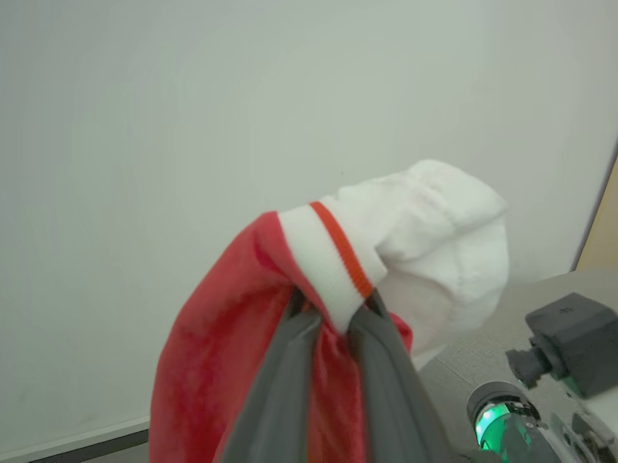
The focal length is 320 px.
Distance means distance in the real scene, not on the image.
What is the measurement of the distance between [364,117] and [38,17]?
545 mm

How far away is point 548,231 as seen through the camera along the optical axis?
120.5 centimetres

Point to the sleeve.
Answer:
(436, 237)

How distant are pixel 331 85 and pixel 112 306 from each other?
22.81 inches

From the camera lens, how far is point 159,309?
59.4 cm

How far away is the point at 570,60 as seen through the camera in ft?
3.097

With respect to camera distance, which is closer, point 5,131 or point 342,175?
point 5,131

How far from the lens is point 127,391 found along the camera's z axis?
60.6 centimetres

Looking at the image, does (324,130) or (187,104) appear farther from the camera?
(324,130)

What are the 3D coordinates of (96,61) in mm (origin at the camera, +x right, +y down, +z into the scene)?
(-302, -243, 458)

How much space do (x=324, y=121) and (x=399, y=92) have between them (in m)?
0.204

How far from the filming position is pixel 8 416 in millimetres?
520

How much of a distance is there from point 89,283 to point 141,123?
0.278 meters

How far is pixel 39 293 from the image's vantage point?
50.0cm

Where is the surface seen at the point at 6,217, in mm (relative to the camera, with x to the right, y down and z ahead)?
(-436, -21, 457)

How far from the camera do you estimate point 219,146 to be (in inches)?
22.36

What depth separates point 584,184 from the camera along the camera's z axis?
1.182m

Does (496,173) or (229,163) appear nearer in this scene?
(229,163)
